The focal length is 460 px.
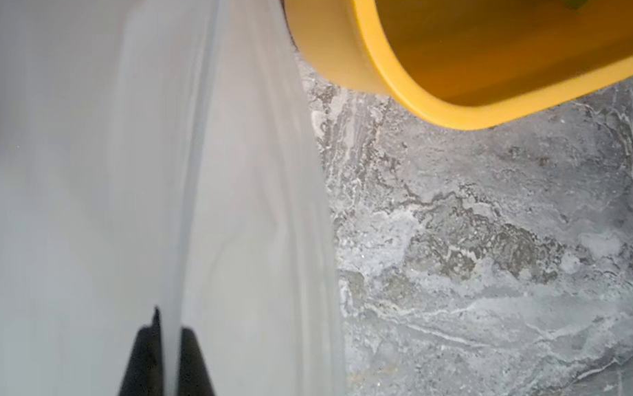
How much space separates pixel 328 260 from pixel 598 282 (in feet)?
0.667

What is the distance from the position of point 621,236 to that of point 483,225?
12.2 centimetres

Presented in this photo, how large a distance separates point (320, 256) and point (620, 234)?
0.736ft

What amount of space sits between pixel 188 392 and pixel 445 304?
9.42 inches

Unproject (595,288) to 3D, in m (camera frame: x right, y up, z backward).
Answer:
(0.163, -0.046, -0.375)

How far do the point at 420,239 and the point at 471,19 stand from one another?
115 millimetres

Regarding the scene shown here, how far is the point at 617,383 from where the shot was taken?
1.315 ft

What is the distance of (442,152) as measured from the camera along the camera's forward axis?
0.928 feet

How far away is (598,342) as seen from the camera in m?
0.384

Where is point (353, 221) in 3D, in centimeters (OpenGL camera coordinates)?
(1.5, -0.9, -25.6)

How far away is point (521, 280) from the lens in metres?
0.334

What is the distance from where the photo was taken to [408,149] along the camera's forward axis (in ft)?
0.883

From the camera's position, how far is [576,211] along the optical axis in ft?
1.159

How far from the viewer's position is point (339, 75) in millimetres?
196

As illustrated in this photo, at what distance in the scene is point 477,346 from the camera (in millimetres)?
321

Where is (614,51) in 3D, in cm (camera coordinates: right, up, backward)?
(12.0, 6.2, -23.6)

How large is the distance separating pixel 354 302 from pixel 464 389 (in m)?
0.094

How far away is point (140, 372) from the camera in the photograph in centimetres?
8.1
